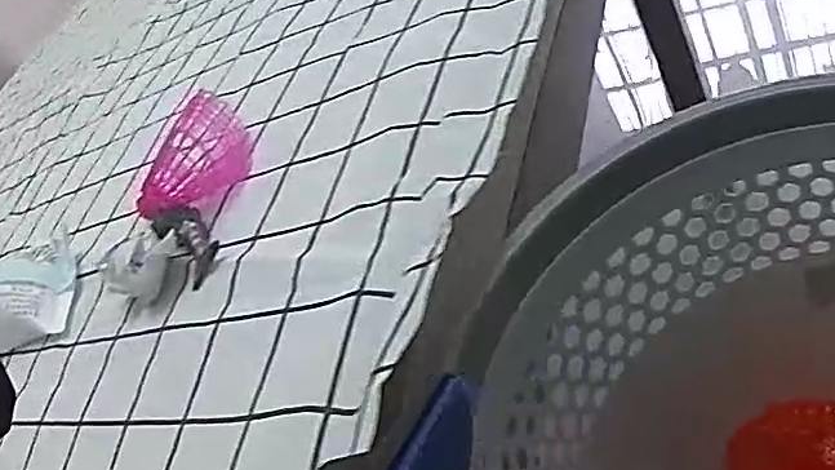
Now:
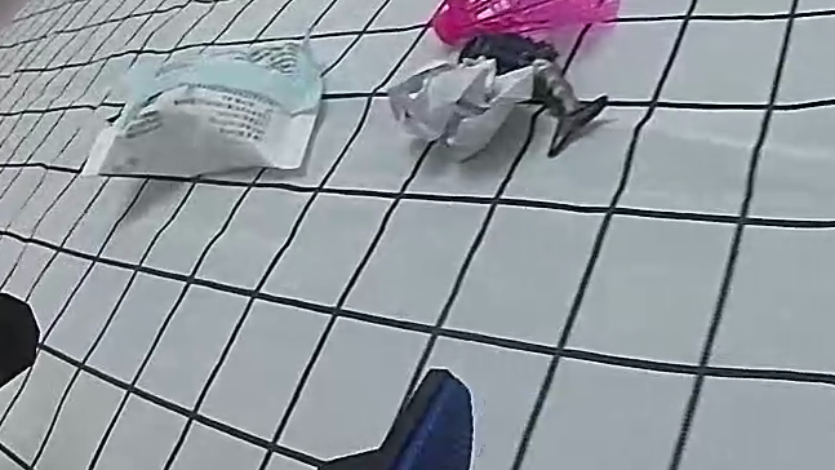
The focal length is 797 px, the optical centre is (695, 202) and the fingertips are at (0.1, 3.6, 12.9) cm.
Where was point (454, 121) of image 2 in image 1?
[131, 277]
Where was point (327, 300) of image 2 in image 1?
[75, 417]
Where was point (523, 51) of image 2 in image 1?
[182, 217]
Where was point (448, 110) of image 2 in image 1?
[125, 271]
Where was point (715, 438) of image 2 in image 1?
[250, 460]
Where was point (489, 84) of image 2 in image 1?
[148, 246]
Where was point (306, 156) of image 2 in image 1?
[68, 322]
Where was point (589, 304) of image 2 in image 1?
[201, 387]
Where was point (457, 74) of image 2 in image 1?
[127, 245]
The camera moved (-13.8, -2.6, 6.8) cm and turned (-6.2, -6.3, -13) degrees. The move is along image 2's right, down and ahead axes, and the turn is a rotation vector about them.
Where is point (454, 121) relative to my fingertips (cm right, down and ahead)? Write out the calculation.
In image 1: (131, 277)
Lens distortion: too large to triangulate
Depth ≈ 24.2 cm
Right of the camera ≈ -7.6 cm
Down from the camera ≈ -2.5 cm
From the fingertips = (right, down, depth) - fingertips = (-7.6, -2.5, 24.2) - (0.1, 3.6, 12.9) = (-7.7, -6.1, 11.3) cm
Between the fingers? no
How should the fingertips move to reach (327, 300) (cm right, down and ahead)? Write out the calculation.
In image 1: (75, 417)
Lens distortion: too large to triangulate
Depth ≈ 22.8 cm
Right of the camera ≈ -11.5 cm
Down from the camera ≈ 3.1 cm
From the fingertips = (right, down, depth) - fingertips = (-11.5, 3.1, 22.8) - (0.1, 3.6, 12.9) = (-11.6, -0.5, 9.9) cm
Between the fingers? no
